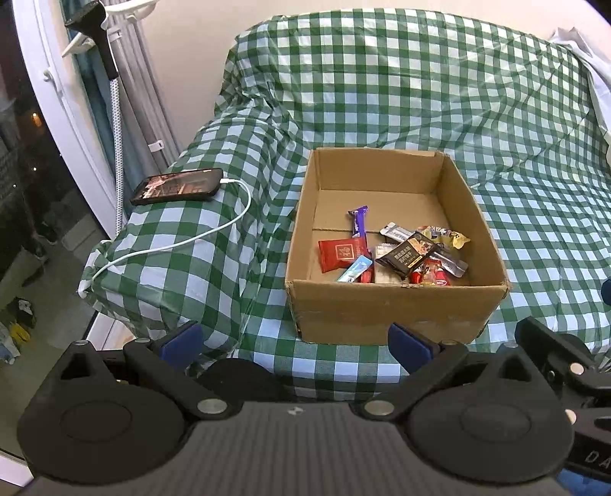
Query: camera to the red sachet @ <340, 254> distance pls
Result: Around 449 mm
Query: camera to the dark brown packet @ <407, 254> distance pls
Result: Around 402 mm
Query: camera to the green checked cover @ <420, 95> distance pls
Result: Around 642 mm
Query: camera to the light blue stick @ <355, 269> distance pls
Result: Around 429 mm
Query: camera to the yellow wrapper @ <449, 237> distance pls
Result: Around 408 mm
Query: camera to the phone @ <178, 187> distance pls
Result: Around 428 mm
